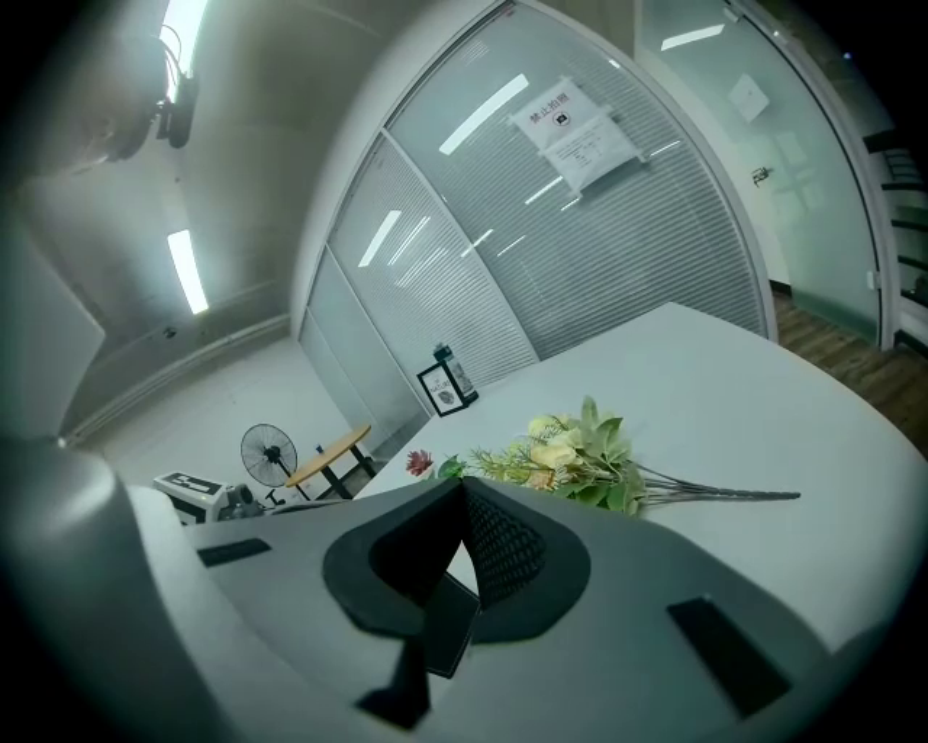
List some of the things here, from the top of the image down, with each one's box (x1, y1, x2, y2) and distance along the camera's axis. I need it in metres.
1. fluorescent ceiling light: [358, 210, 402, 267]; 1.192 m
2. dark bottle: [434, 342, 478, 405]; 0.832 m
3. red flower: [406, 450, 434, 476]; 0.438 m

